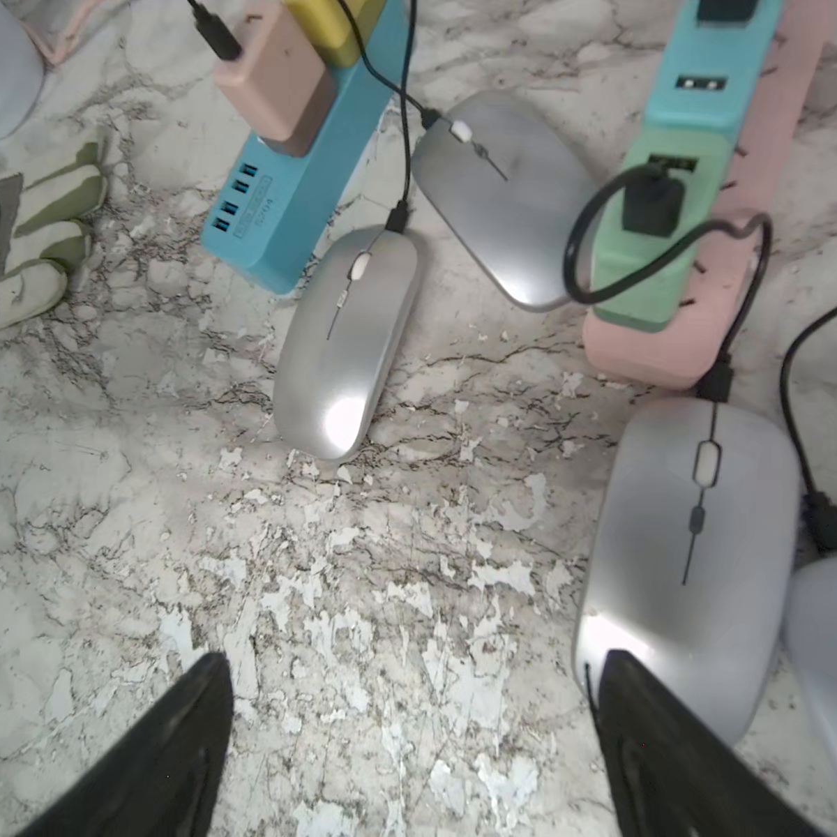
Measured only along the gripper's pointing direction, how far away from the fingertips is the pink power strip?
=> Around 9.2 centimetres to go.
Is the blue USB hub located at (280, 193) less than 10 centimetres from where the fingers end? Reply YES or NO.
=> NO
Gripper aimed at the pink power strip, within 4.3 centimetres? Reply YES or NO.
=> NO
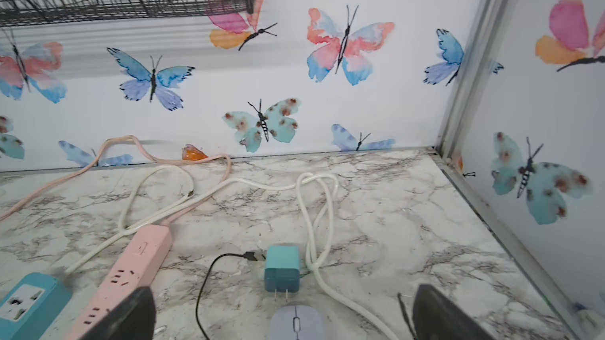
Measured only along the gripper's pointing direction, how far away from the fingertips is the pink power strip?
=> Around 15.8 centimetres to go.
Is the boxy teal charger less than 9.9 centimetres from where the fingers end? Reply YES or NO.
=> NO
